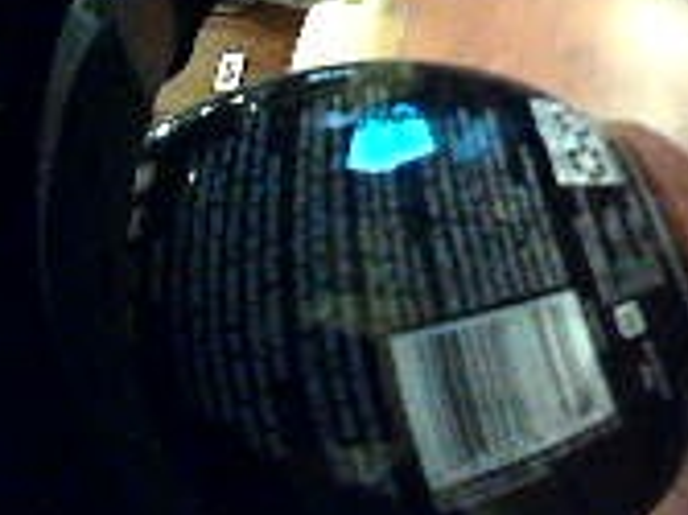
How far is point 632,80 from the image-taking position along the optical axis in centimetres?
6.5

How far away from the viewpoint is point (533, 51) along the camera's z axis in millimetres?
113

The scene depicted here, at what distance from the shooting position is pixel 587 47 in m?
0.082

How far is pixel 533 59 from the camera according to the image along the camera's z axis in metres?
0.113

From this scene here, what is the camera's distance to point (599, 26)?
0.075m

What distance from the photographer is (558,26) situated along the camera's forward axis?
0.314ft

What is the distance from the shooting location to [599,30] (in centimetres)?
7.5

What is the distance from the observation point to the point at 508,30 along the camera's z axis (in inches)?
5.23
